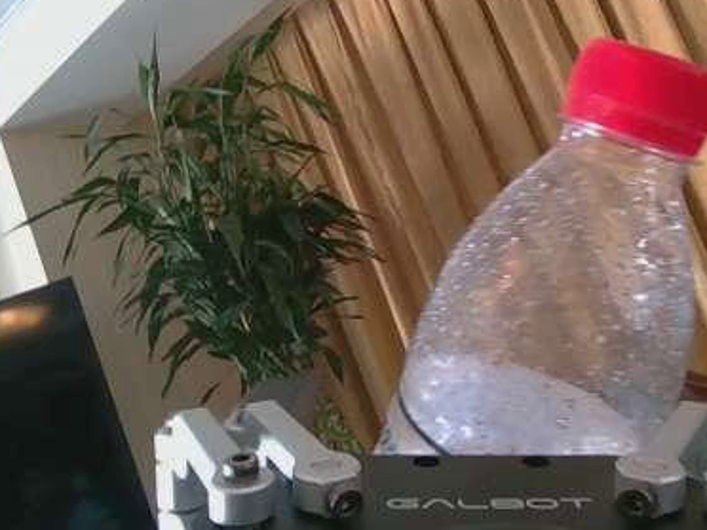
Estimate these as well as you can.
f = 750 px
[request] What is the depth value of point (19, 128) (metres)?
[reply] 2.739 metres
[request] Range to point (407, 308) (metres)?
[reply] 2.644 metres
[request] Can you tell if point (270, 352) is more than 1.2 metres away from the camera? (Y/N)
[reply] Y
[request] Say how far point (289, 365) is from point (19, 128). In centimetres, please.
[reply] 140.1 centimetres
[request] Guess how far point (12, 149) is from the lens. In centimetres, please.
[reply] 271.9 centimetres
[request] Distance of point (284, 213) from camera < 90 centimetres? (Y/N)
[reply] N
